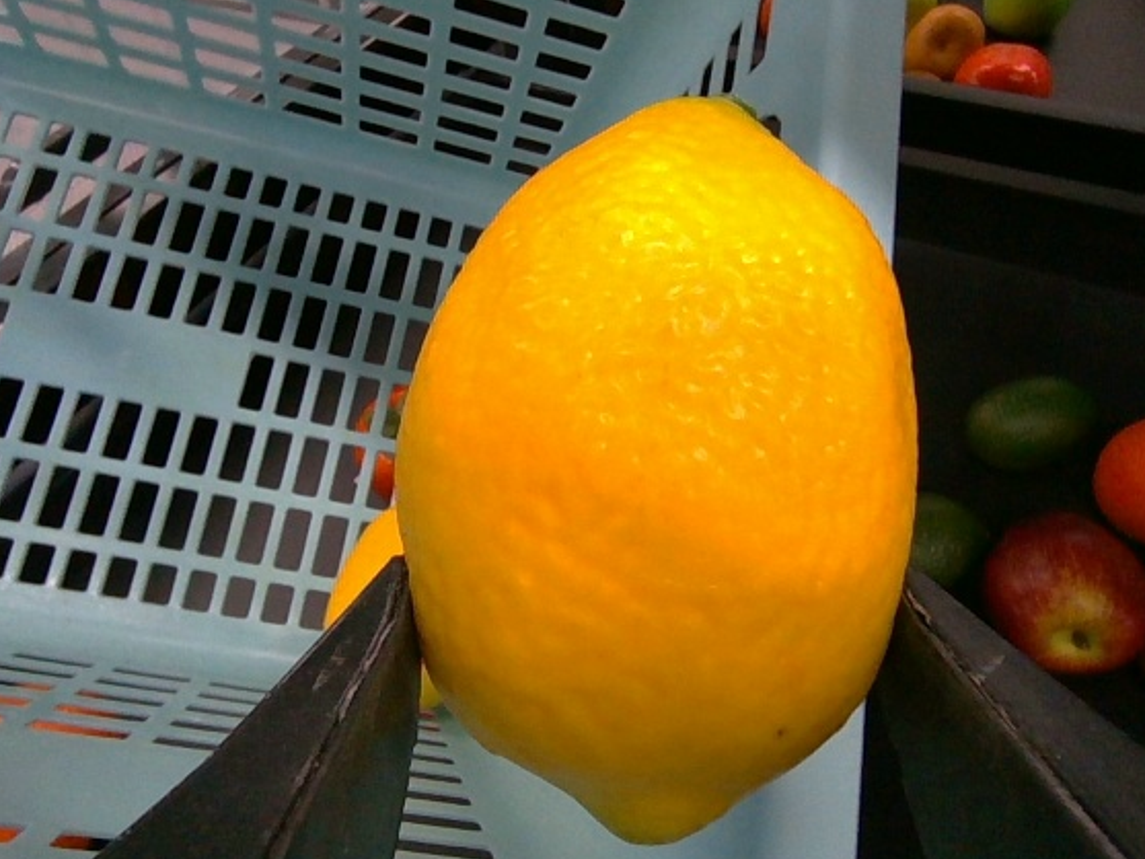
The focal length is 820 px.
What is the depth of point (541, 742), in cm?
7.8
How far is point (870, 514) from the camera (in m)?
0.078
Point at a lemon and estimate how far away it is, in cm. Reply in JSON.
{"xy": [658, 459], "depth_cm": 7.1}
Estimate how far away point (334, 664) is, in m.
0.074
